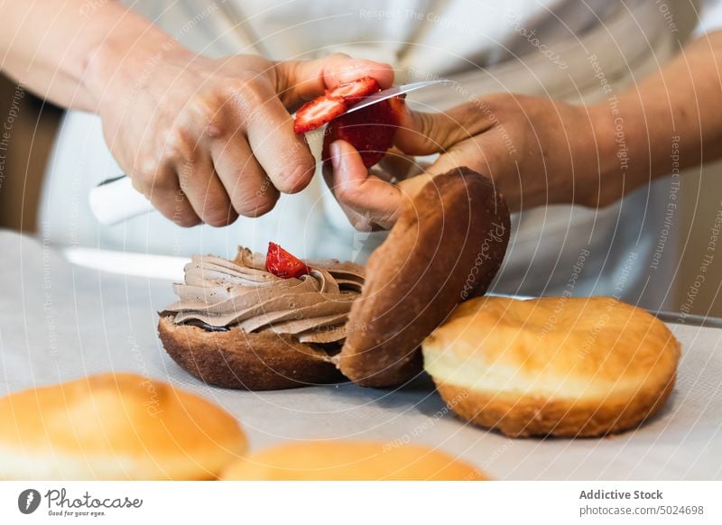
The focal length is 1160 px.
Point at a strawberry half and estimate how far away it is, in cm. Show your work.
Location: (332, 104)
Endpoints: (293, 126), (374, 79)
Size in the image = √((374 − 293)² + (126 − 79)²) = 94 px
Actual size ≈ 3.7 cm
Distance = focal length × actual size / size in the image = 1160 × 3.7 / 94 = 45.7 cm
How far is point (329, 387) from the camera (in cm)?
48.4
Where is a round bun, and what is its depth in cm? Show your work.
Location: (349, 463)
Endpoints: (232, 465), (485, 477)
Size in the image = √((485 − 232)² + (477 − 465)²) = 253 px
Actual size ≈ 9.3 cm
Distance = focal length × actual size / size in the image = 1160 × 9.3 / 253 = 42.6 cm
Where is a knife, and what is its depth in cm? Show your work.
Location: (134, 204)
Endpoints: (91, 209), (443, 79)
Size in the image = √((443 − 91)² + (209 − 79)²) = 375 px
Actual size ≈ 17.4 cm
Distance = focal length × actual size / size in the image = 1160 × 17.4 / 375 = 53.8 cm
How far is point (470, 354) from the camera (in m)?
0.427
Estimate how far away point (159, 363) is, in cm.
50.6
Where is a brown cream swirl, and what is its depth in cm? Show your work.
Location: (269, 297)
Endpoints: (175, 291), (352, 300)
Size in the image = √((352 − 175)² + (300 − 291)²) = 177 px
Actual size ≈ 7.4 cm
Distance = focal length × actual size / size in the image = 1160 × 7.4 / 177 = 48.5 cm
